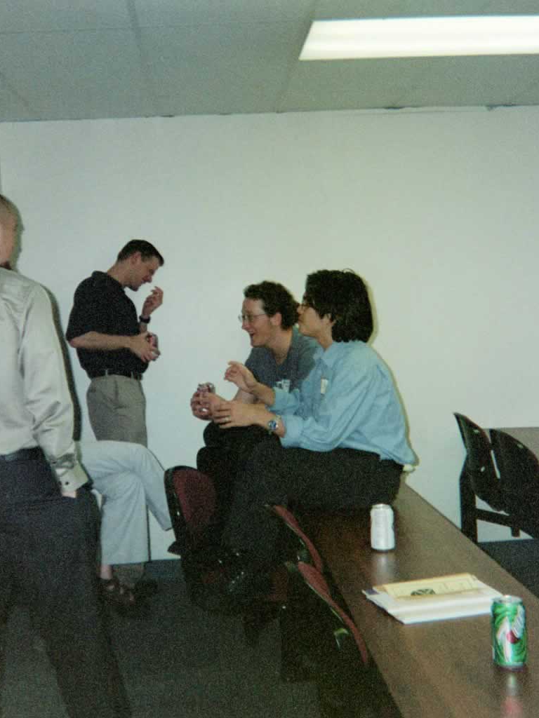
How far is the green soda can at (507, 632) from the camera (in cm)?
138.1
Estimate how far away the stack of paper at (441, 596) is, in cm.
169.9
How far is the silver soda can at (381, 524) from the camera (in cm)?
208.2
